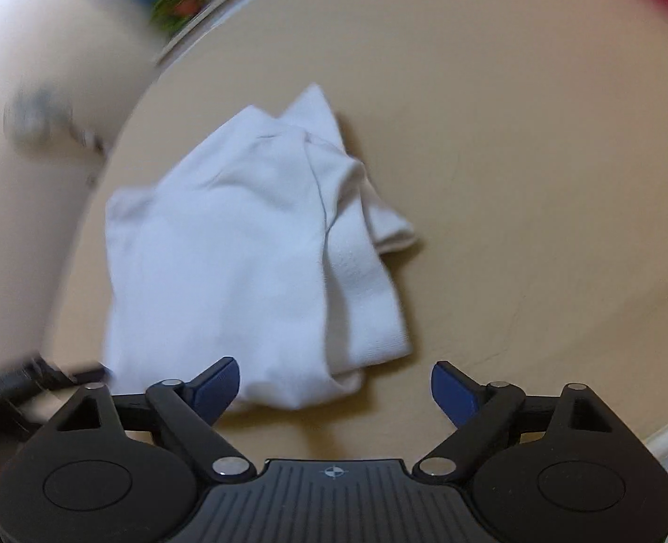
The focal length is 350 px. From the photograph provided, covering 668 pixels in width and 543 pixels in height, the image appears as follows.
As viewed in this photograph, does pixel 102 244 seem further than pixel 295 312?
Yes

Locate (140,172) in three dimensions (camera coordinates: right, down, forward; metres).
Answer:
(-0.370, -0.193, 0.580)

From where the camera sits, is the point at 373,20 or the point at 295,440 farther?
the point at 373,20

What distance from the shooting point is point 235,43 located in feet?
2.126

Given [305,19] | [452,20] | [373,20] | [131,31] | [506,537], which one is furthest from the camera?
[131,31]

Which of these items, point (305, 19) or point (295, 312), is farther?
point (305, 19)

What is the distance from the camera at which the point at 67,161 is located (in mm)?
1561

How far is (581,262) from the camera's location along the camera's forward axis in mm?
133

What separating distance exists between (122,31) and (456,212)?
216.5cm

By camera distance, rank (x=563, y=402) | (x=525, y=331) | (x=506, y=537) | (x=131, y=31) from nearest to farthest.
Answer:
(x=506, y=537) → (x=563, y=402) → (x=525, y=331) → (x=131, y=31)

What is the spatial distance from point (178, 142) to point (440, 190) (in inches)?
18.79

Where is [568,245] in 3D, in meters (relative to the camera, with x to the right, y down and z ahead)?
(0.111, -0.013, 0.139)

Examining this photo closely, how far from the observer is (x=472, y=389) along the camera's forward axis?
9.5cm

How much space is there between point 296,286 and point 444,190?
0.342ft

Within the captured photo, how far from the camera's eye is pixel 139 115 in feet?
2.958

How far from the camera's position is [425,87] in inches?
9.76

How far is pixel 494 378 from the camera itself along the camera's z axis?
14.0cm

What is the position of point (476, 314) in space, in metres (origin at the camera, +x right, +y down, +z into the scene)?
(0.068, 0.020, 0.156)

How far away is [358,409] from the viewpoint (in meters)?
0.170

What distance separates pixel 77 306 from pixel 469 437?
26.60 inches

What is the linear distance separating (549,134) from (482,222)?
7.3 centimetres

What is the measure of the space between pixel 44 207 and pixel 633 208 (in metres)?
2.142

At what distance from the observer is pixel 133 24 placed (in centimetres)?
142.7
